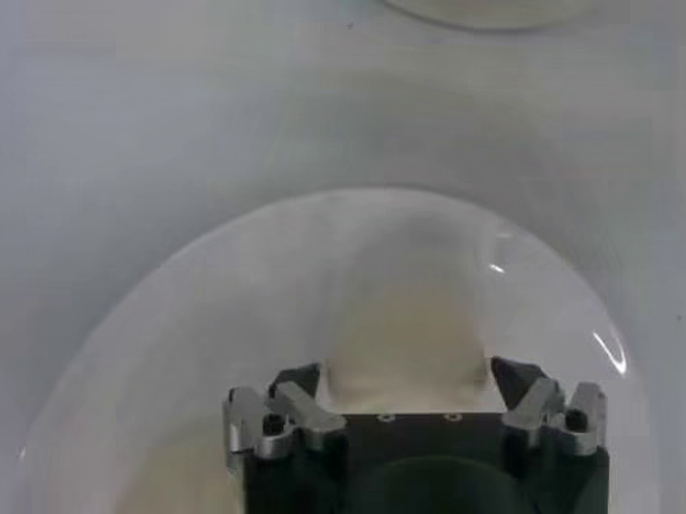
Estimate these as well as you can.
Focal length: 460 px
Taking depth into account, point [73, 206] and point [507, 278] are 21.0cm apart.
From the viewpoint, point [574, 257] is farther than point [113, 235] by approximately 4.2cm.
In camera coordinates, point [169, 327] has a depth of 20.2cm.
The distance of point [113, 235] from point [169, 327] is about 5.5cm.
The depth of point [210, 123] is 23.2cm.
Taking depth into account, point [574, 257] and point [210, 123] are 21.5cm apart.
The camera is separated from point [387, 232] by 22.0cm.
The camera is separated from point [73, 206] by 22.0cm.
